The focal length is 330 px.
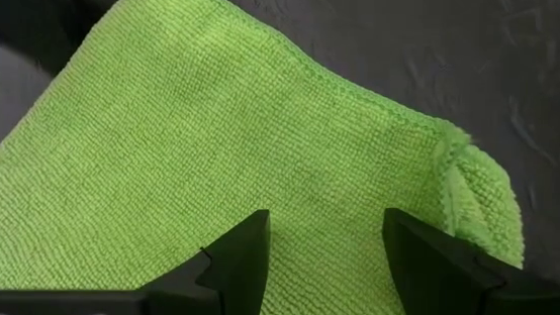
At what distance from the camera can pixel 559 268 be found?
101mm

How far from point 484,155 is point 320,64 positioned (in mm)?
74

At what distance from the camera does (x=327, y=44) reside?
0.468ft

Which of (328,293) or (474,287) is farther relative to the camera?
(328,293)

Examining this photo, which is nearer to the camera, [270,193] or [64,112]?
[270,193]

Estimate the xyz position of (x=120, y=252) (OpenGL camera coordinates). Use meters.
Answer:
(-0.063, -0.038, -0.132)

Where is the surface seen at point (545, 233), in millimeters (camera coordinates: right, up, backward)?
(89, -26, -104)

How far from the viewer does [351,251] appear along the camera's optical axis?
113 mm

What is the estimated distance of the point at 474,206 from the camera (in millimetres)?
99

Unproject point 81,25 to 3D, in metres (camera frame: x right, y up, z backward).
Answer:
(-0.109, 0.073, -0.186)

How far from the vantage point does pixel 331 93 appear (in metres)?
0.128

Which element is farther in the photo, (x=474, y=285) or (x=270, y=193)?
(x=270, y=193)

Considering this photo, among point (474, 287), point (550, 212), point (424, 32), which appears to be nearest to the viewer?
point (474, 287)

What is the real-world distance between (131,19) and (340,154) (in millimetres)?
116

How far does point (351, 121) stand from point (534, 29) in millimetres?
77

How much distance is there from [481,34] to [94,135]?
0.547 feet

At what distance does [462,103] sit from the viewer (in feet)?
0.397

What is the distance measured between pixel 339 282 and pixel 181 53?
0.114m

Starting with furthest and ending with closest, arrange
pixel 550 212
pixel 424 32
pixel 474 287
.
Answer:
pixel 424 32
pixel 550 212
pixel 474 287

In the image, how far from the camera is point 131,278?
0.128 m

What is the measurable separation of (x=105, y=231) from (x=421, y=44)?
149 millimetres

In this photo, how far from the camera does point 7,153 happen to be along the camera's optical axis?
6.06 inches

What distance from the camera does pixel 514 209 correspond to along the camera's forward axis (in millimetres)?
98
